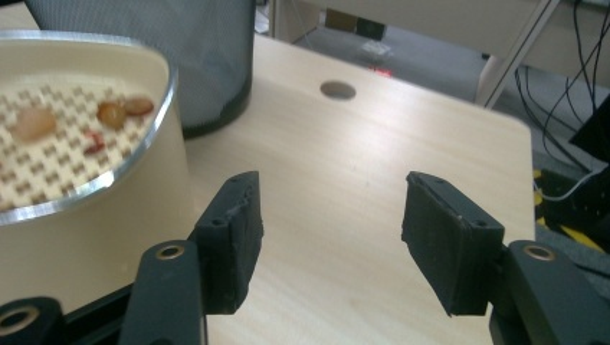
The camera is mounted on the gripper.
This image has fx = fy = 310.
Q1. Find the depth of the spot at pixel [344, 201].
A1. Maybe 0.29 m.

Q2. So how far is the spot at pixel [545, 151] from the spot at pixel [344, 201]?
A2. Just about 1.58 m.

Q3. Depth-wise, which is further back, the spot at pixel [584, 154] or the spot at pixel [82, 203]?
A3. That would be the spot at pixel [584, 154].

